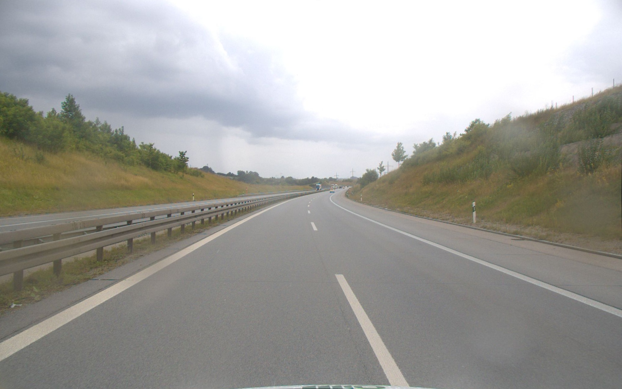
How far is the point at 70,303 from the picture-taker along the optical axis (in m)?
6.94

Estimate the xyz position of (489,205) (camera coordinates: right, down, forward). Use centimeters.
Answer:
(1004, 77, 3019)

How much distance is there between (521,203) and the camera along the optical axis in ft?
84.6

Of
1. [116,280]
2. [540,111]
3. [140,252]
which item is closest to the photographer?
[116,280]

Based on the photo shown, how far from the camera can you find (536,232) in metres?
18.9

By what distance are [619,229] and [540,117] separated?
163ft

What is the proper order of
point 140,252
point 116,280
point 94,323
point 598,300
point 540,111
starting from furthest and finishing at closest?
point 540,111 → point 140,252 → point 116,280 → point 598,300 → point 94,323

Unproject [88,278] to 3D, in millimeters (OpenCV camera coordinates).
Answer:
(-3911, 1427, 9008)

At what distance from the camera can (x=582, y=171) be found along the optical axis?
25.5 m

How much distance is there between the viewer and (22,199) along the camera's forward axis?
125 ft

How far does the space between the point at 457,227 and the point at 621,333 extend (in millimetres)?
19522

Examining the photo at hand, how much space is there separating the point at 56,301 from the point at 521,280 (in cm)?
770

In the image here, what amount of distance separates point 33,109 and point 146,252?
57.4m

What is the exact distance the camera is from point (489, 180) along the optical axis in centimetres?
3785

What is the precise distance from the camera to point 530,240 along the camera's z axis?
18388 mm

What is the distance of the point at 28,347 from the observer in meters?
5.10

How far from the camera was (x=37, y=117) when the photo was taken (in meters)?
60.8

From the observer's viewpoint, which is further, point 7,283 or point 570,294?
point 7,283

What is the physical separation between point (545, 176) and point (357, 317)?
26.0 meters

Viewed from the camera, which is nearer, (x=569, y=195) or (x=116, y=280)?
(x=116, y=280)

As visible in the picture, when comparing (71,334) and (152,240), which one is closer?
(71,334)

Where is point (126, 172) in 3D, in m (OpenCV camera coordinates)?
(-28.95, -2.77, 79.84)

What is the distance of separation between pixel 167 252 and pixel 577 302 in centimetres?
923
